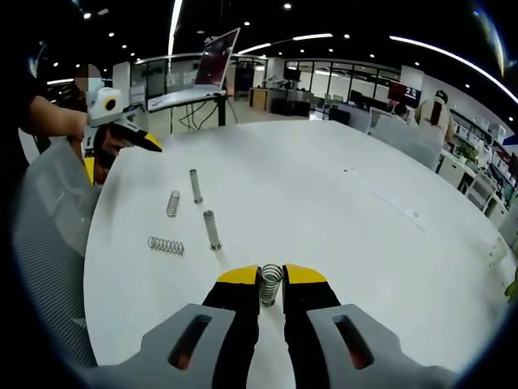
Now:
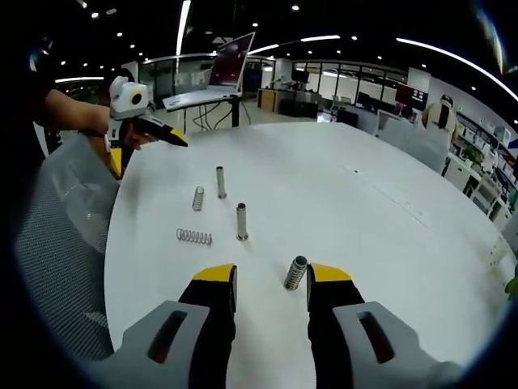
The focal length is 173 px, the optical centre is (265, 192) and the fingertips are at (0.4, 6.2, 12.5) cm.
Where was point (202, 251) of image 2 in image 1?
[174, 261]
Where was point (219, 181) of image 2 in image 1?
[194, 185]
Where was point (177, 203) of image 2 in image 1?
[152, 209]
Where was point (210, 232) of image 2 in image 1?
[182, 240]
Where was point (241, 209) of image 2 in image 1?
[209, 217]
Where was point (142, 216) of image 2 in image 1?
[117, 223]
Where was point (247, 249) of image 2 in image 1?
[220, 259]
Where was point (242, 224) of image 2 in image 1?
[213, 232]
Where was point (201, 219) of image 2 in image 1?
[175, 226]
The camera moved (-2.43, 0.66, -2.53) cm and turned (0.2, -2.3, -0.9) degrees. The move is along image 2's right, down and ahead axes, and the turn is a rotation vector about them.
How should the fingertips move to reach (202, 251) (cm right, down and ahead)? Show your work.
Match in image 1: (174, 261)
Lens distortion: too large to triangulate
Depth ≈ 20.9 cm
Right of the camera ≈ -8.4 cm
Down from the camera ≈ 7.9 cm
Offset = (right, down, depth) - fingertips = (-8.4, 7.9, 20.9) - (0.4, 6.2, 12.5) = (-8.8, 1.7, 8.4) cm
Between the fingers? no
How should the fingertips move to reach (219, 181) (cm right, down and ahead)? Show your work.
Match in image 1: (194, 185)
Lens distortion: too large to triangulate
Depth ≈ 28.3 cm
Right of the camera ≈ -7.7 cm
Down from the camera ≈ -1.9 cm
Offset = (right, down, depth) - fingertips = (-7.7, -1.9, 28.3) - (0.4, 6.2, 12.5) = (-8.1, -8.1, 15.8) cm
Between the fingers? no
